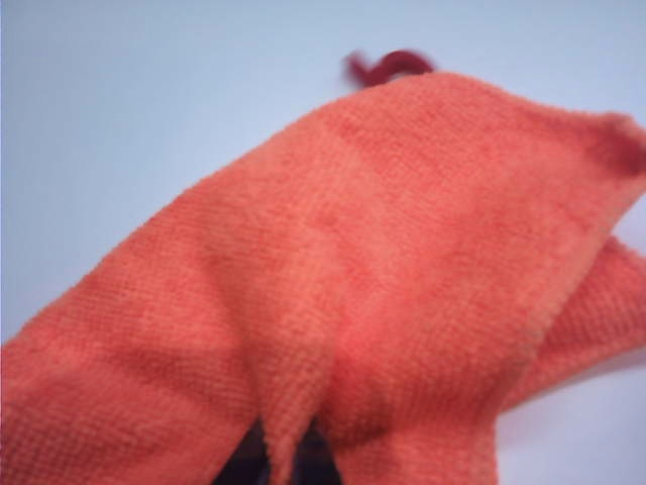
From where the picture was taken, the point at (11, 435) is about 9.5 cm away.
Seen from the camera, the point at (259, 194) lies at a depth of 11.4 cm.
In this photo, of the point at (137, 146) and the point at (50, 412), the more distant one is the point at (137, 146).
